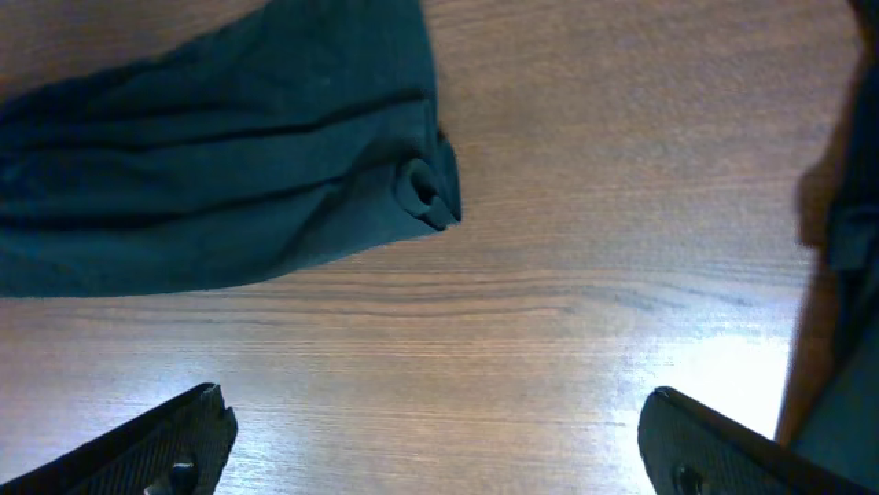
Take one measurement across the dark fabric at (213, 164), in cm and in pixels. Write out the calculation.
Physical size ≈ 16.4 cm
Edges: (187, 44), (240, 284)
Size in pixels = √((240 - 187)² + (284 - 44)²) = 246 px
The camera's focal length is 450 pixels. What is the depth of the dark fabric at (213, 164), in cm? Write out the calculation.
Depth = focal length × physical size / size in pixels = 450 × 16.4 / 246 = 30.0 cm
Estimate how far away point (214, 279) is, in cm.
31.6
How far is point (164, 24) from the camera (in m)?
0.29
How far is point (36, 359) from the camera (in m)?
0.37
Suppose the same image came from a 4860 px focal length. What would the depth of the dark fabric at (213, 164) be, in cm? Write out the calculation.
Depth = focal length × physical size / size in pixels = 4860 × 16.4 / 246 = 324.0 cm
